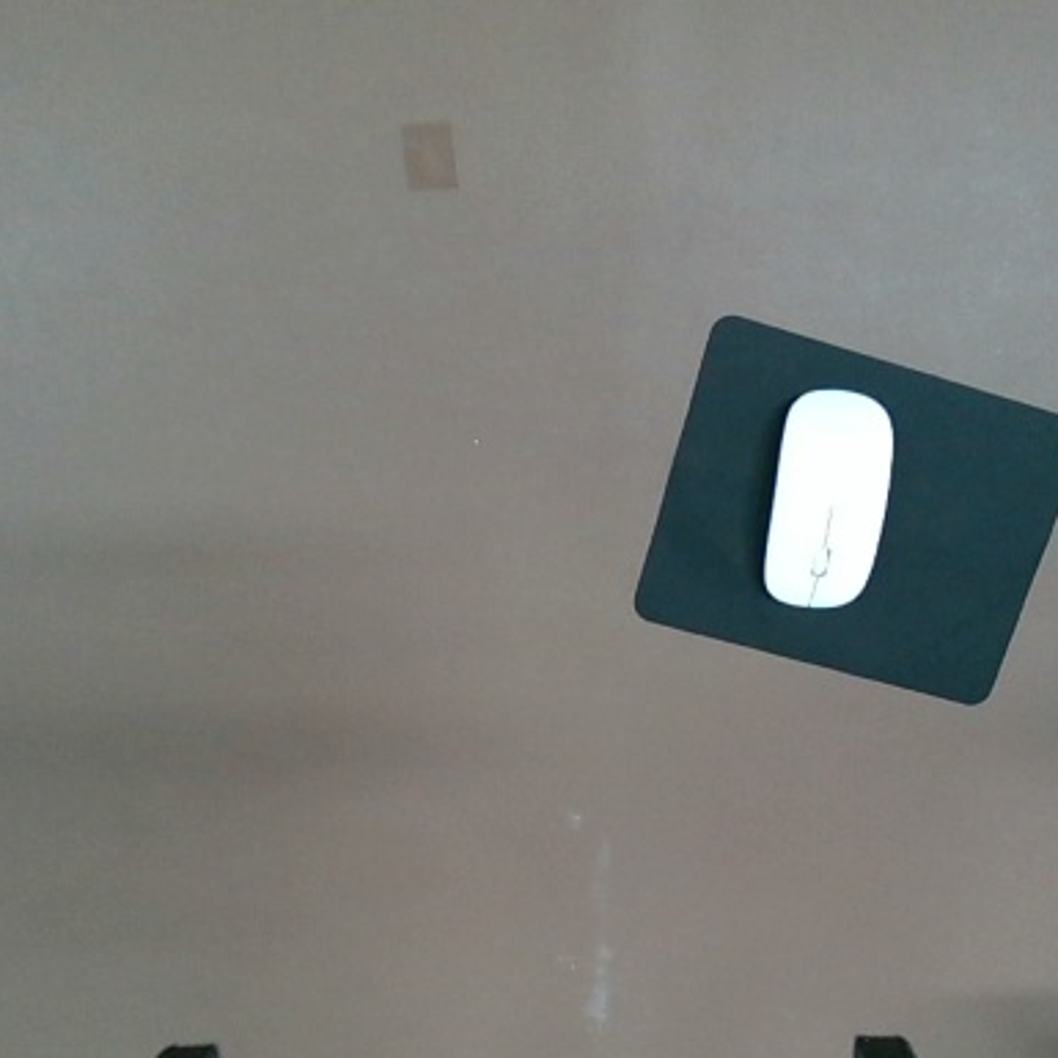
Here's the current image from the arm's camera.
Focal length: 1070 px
From one end to the other, the mouse is roughly 0.112 meters.
The true width of the mouse is 0.057 meters.
